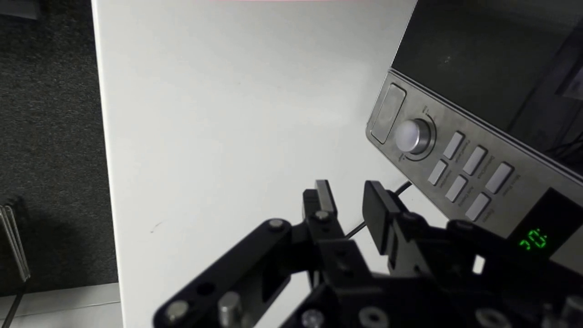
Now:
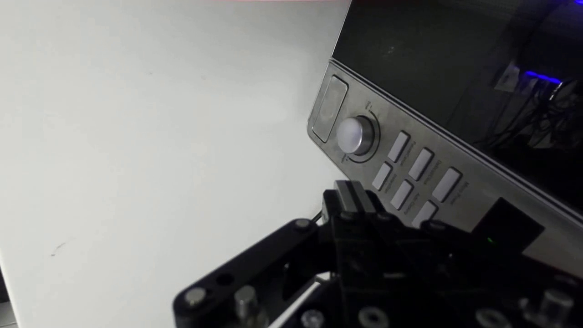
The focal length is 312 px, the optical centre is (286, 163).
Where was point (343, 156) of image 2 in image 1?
[400, 155]
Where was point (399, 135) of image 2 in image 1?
[454, 135]
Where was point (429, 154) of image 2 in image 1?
[482, 151]
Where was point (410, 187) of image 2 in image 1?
[464, 181]
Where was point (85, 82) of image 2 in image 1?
[191, 91]
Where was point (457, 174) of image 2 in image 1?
[509, 168]
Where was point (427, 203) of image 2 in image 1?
[480, 195]
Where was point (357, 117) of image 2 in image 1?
[414, 120]
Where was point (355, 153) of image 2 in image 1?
[412, 152]
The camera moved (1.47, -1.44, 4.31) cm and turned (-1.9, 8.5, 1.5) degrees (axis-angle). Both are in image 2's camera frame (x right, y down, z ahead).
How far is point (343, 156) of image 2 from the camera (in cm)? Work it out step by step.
In image 1: (400, 155)
Lens distortion: small
Without the rotation = (400, 155) rotated by (1.9, -8.5, -1.5) degrees = (350, 143)
Disparity in y = 143 - 156 = -13 px
Pixels from centre = 143 - 163 = -20 px
Depth = (focal length * move down - pixels from centre * move ahead) / disparity = (312 * (-1.44) - (-20) * 4.31) / (-13) = (-449.28 - (-86.2)) / (-13) = -363.08 / (-13) = 27.9 cm
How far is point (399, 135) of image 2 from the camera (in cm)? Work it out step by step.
In image 1: (454, 135)
Lens distortion: small
Without the rotation = (454, 135) rotated by (1.9, -8.5, -1.5) degrees = (398, 123)
Disparity in y = 123 - 135 = -12 px
Pixels from centre = 123 - 163 = -40 px
Depth = (focal length * move down - pixels from centre * move ahead) / disparity = (312 * (-1.44) - (-40) * 4.31) / (-12) = (-449.28 - (-172.4)) / (-12) = -276.88 / (-12) = 23.1 cm
